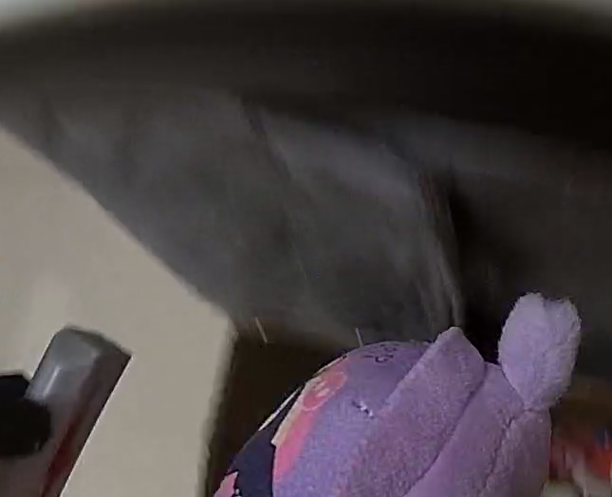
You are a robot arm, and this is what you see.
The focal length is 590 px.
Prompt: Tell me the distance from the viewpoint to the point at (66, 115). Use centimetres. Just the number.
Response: 29.3

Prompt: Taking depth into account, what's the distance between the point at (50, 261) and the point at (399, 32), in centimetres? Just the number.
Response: 118.9

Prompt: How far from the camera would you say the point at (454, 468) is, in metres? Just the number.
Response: 0.085

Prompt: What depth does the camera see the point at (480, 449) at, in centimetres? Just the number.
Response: 8.7

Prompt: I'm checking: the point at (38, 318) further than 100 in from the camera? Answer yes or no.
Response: no

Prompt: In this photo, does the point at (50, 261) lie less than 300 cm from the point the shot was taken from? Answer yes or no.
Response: yes

